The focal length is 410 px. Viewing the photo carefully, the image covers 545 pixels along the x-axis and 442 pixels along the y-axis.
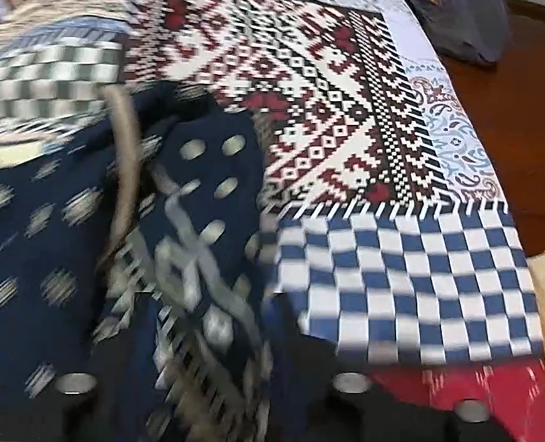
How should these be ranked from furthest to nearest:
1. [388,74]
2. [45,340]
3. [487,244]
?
1. [388,74]
2. [487,244]
3. [45,340]

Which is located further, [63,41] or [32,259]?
[63,41]

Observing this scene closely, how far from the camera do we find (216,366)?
0.138m

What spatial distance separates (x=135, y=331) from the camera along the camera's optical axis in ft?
0.298

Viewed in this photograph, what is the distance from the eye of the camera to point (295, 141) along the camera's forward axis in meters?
0.277

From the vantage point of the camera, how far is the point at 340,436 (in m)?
0.070

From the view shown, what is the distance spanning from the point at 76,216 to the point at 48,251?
1.8cm

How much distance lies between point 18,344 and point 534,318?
10.23 inches

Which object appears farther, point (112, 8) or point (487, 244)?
point (112, 8)

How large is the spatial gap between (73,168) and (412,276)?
0.578 ft

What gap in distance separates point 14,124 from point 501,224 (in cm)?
32.6

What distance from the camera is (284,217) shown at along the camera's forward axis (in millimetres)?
240

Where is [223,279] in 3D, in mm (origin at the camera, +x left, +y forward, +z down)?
(18, 147, 21)

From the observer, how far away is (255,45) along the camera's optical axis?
0.304 metres

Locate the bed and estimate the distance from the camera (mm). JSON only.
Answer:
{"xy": [406, 272], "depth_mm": 214}

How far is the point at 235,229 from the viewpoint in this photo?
0.155 metres

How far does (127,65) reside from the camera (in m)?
0.261

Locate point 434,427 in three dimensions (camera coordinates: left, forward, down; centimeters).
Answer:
(-3.4, 7.0, 4.1)
